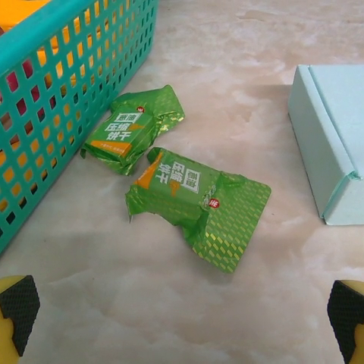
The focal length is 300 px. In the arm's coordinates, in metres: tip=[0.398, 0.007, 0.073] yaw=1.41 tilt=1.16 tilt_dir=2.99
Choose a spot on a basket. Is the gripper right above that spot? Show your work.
Basket: at (86, 83)
Going straight down, the gripper lands at: (183, 340)
Gap right in the image ≈ -0.061 m
Gap up in the image ≈ 0.135 m
Image right, in the arm's axes = (cos(yaw), sin(yaw)) = (cos(1.41), sin(1.41)) = (0.160, 0.987)
Image up, in the arm's axes = (-sin(yaw), cos(yaw)) = (-0.987, 0.160)
Move = gap right × image right + gap up × image up = -0.061 × (0.160, 0.987) + 0.135 × (-0.987, 0.160) = (-0.143, -0.039) m
New position = tip + move = (0.398, 0.007) + (-0.143, -0.039) = (0.255, -0.032) m
Distance to move = √((-0.143)² + (-0.039)²) = 0.148 m
Lined up (within 0.02 m)? 0.148 ≥ 0.02, so no
